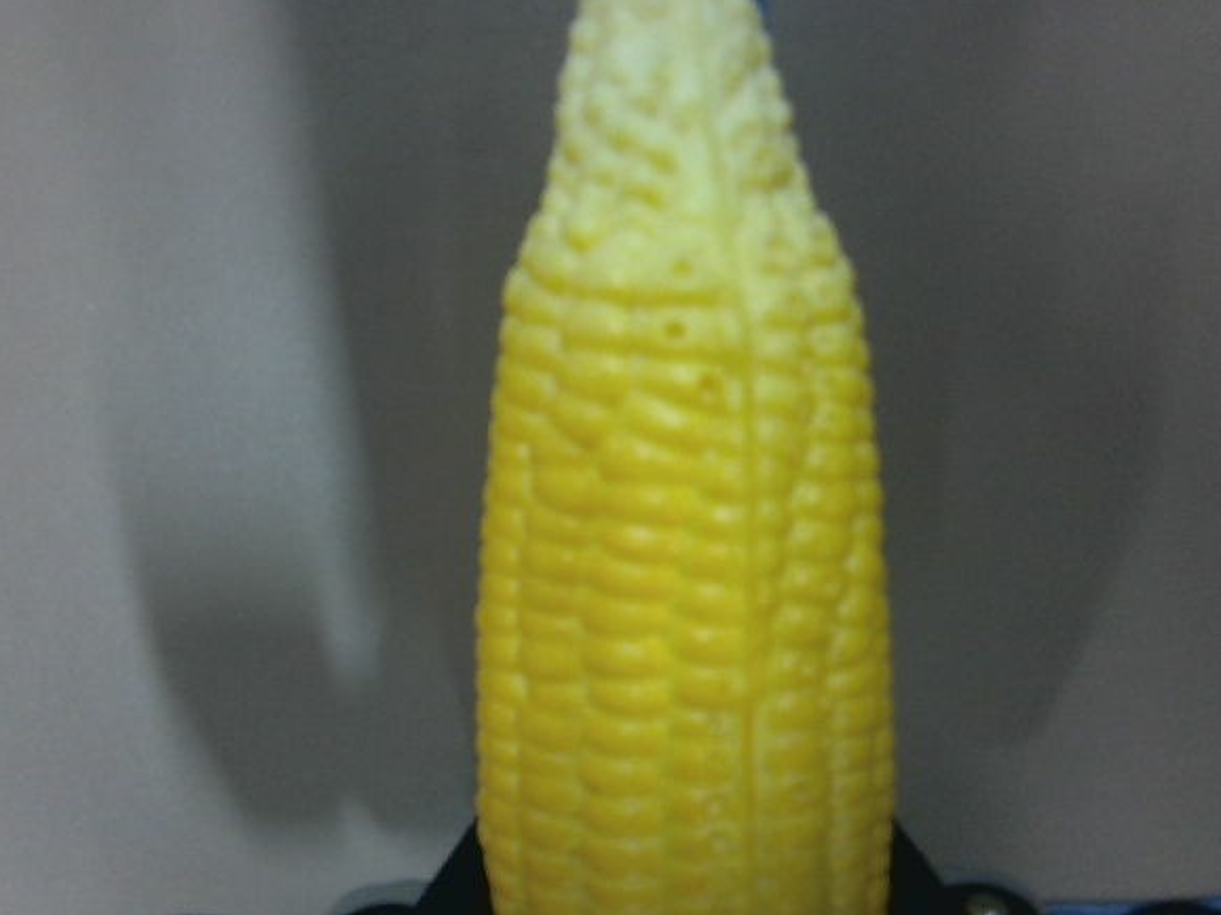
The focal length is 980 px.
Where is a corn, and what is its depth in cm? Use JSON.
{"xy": [685, 797], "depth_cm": 9.6}
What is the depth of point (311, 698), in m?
0.148
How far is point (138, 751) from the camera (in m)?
0.149
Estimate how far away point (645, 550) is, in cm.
9.4
